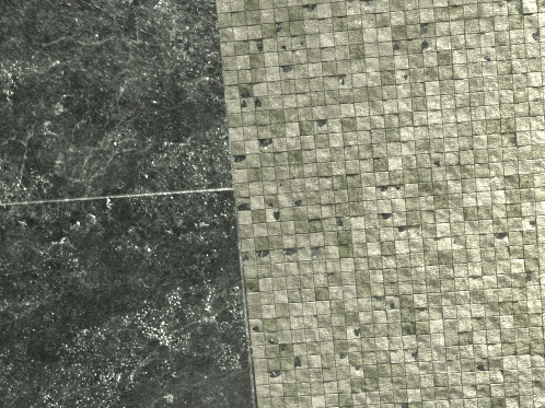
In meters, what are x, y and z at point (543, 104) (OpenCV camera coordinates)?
(0.38, -0.14, 1.33)

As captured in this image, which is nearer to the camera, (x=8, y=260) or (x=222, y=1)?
(x=222, y=1)

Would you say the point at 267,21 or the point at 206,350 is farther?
the point at 206,350

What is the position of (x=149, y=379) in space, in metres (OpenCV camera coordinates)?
(-0.19, 0.27, 1.46)

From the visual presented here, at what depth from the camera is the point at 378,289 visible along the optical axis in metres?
1.40

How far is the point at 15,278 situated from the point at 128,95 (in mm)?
329

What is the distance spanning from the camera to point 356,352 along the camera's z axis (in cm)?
142

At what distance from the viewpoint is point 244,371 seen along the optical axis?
1.44 metres

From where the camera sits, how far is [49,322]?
1.47m

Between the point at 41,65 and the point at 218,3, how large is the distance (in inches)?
10.9

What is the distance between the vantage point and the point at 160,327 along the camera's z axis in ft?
4.76

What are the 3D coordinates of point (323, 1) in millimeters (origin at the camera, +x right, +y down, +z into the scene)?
(73, -286, 1344)

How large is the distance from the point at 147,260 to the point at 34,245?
0.57 feet

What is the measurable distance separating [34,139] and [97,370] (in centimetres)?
36

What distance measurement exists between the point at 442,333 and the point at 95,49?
0.65 metres

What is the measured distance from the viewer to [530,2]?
1.31 metres

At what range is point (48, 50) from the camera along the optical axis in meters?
1.41

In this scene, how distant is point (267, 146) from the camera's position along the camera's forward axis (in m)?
1.39

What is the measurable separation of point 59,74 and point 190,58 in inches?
7.7

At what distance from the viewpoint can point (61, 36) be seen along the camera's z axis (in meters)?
1.40
